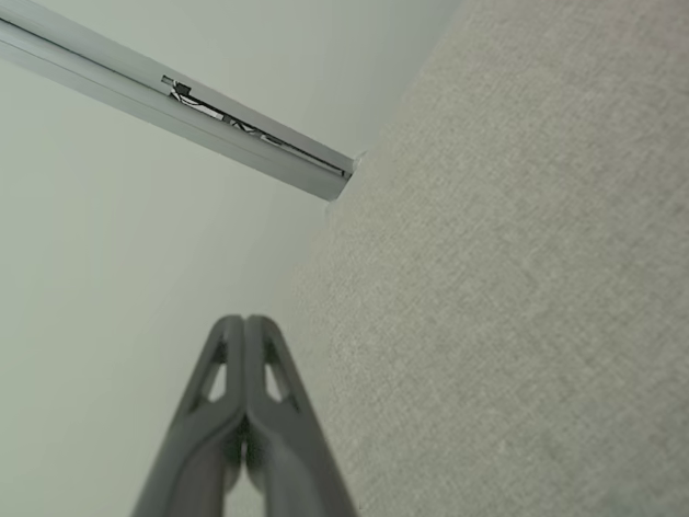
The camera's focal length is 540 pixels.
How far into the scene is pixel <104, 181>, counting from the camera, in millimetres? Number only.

653

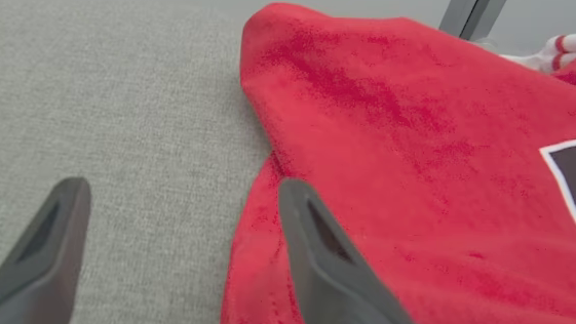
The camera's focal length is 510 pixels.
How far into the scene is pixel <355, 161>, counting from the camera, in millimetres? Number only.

201

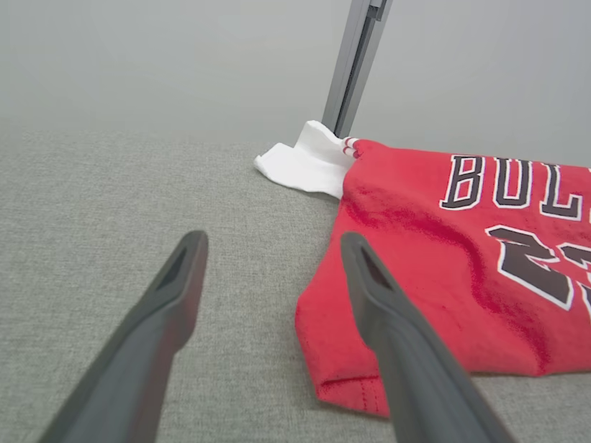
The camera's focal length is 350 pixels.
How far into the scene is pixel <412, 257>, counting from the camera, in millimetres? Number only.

216

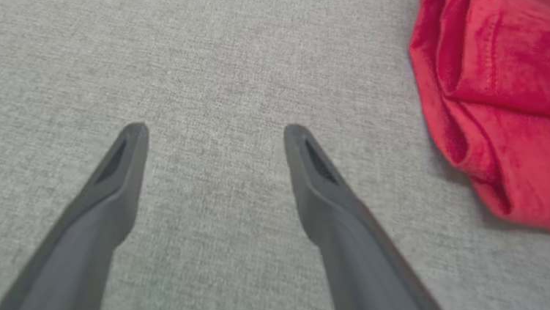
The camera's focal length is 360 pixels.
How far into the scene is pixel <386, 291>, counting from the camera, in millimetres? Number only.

67

